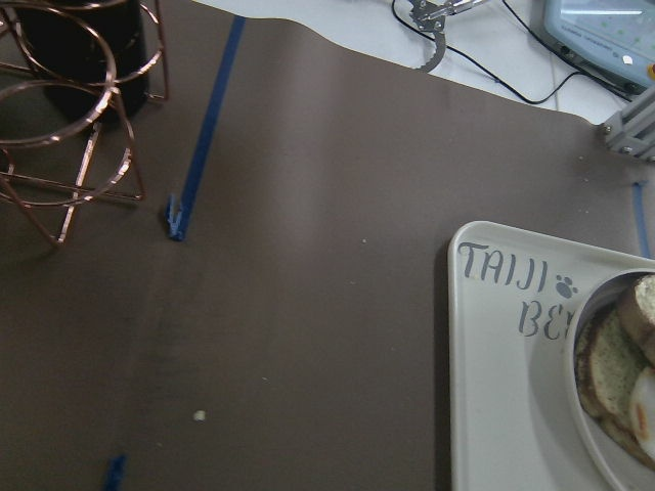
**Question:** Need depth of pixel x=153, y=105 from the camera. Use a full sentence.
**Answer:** The depth of pixel x=153, y=105 is 360 millimeters.

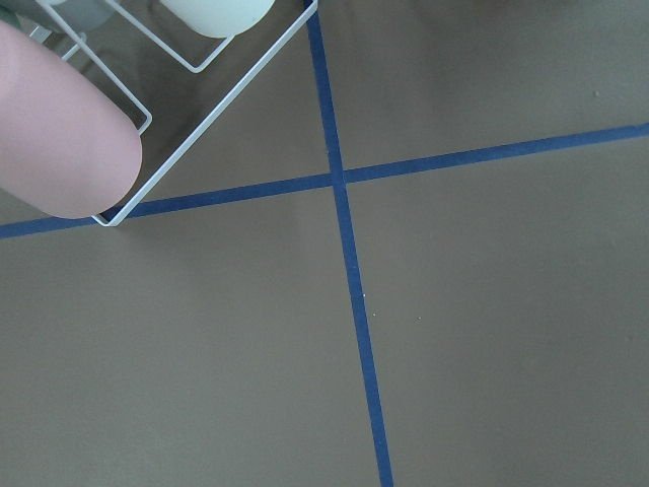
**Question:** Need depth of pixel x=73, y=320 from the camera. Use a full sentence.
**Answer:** The depth of pixel x=73, y=320 is 348 millimeters.

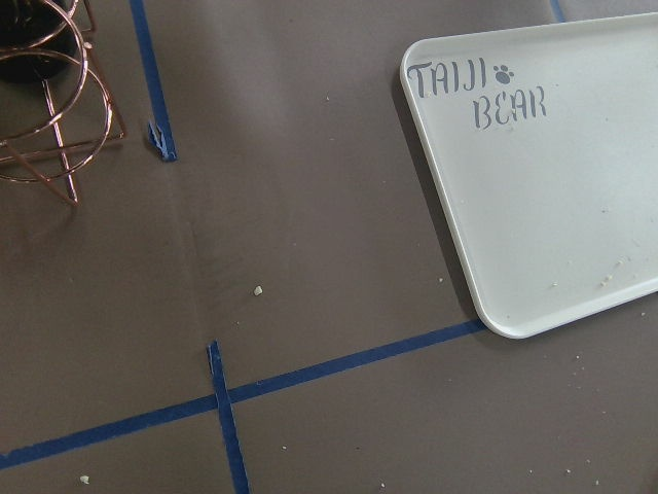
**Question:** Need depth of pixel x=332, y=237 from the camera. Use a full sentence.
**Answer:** The depth of pixel x=332, y=237 is 372 millimeters.

